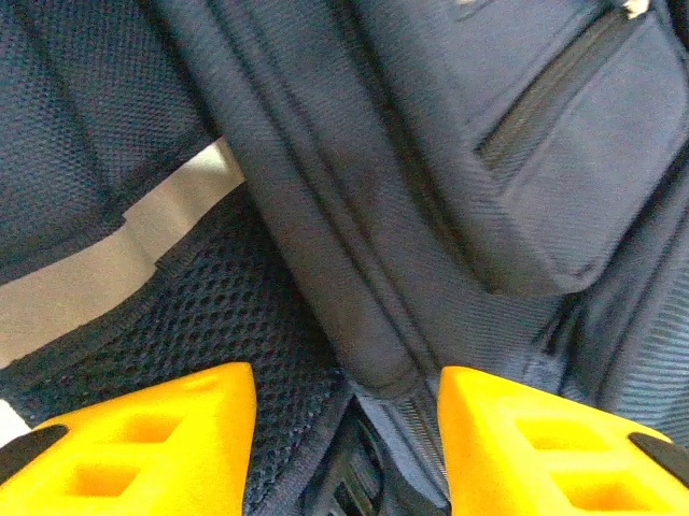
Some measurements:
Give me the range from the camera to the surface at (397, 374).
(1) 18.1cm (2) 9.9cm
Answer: 2
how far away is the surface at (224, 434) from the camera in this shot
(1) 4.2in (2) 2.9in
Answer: 2
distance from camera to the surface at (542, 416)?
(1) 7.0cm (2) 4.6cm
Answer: 1
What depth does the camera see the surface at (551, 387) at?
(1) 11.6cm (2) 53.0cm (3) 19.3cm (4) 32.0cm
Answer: 1
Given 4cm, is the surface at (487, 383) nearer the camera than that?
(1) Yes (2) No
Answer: 2
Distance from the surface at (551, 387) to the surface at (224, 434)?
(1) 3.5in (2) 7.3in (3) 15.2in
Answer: 1
